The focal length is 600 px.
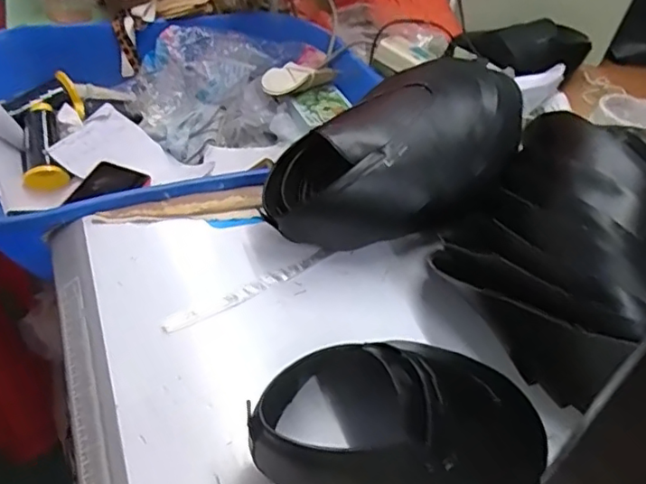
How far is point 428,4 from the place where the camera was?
1.223m

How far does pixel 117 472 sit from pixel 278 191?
302 mm

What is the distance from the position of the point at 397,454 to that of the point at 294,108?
0.679 meters

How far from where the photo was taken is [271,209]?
592mm

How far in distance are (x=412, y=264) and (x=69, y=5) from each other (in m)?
0.879

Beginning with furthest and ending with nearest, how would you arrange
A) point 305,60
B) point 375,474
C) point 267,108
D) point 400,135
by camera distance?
point 305,60 → point 267,108 → point 400,135 → point 375,474

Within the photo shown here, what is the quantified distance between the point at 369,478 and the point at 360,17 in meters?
0.921

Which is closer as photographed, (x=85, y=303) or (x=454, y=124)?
(x=85, y=303)

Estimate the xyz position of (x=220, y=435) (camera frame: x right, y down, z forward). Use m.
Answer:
(-0.081, 0.152, 0.463)

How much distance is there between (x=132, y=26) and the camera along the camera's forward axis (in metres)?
1.010

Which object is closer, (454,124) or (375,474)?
(375,474)

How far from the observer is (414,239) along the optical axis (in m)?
0.668

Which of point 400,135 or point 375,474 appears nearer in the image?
point 375,474

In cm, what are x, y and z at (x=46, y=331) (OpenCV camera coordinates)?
(-49.5, 16.1, 104.0)

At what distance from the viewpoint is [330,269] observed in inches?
24.28

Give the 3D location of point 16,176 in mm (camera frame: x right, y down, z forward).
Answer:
(-442, -95, 835)

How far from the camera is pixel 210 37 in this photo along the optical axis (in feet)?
3.337

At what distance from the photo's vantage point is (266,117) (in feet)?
3.142

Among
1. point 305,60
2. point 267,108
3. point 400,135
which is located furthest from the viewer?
point 305,60

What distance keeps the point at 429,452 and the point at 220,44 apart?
0.806 meters

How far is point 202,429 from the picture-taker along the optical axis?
0.465 meters

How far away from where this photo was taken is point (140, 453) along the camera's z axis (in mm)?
442

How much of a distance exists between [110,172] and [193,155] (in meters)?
0.137
